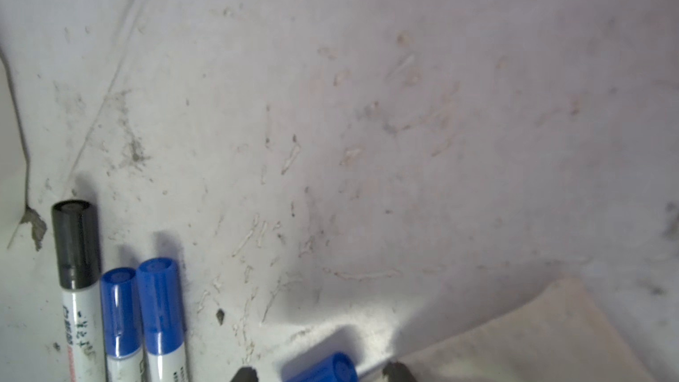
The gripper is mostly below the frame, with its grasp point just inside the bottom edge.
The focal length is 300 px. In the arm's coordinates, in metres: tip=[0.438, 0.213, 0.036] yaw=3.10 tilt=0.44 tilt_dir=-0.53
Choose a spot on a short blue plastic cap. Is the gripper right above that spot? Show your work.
Short blue plastic cap: pixel (121, 309)
Spot straight below the gripper: (323, 364)
Error right in the picture ≈ -0.086 m
Error up in the picture ≈ 0.003 m
Picture right, in the arm's axes = (cos(yaw), sin(yaw)) = (cos(3.10), sin(3.10)) = (-0.999, 0.042)
Picture up, in the arm's axes = (-sin(yaw), cos(yaw)) = (-0.042, -0.999)
Move = error right × picture right + error up × picture up = -0.086 × (-0.999, 0.042) + 0.003 × (-0.042, -0.999) = (0.086, -0.007) m
Goal = tip + move = (0.438, 0.213) + (0.086, -0.007) = (0.524, 0.206) m
Distance to move = √(0.086² + (-0.007)²) = 0.086 m
Lined up (within 0.02 m)? 0.086 ≥ 0.02, so no
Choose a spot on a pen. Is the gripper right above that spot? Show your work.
Pen: pixel (159, 270)
Spot straight below the gripper: (323, 364)
Error right in the picture ≈ -0.063 m
Error up in the picture ≈ 0.023 m
Picture right, in the arm's axes = (cos(yaw), sin(yaw)) = (cos(3.10), sin(3.10)) = (-0.999, 0.042)
Picture up, in the arm's axes = (-sin(yaw), cos(yaw)) = (-0.042, -0.999)
Move = error right × picture right + error up × picture up = -0.063 × (-0.999, 0.042) + 0.023 × (-0.042, -0.999) = (0.062, -0.026) m
Goal = tip + move = (0.438, 0.213) + (0.062, -0.026) = (0.500, 0.187) m
Distance to move = √(0.062² + (-0.026)²) = 0.067 m
Lined up (within 0.02 m)? 0.067 ≥ 0.02, so no
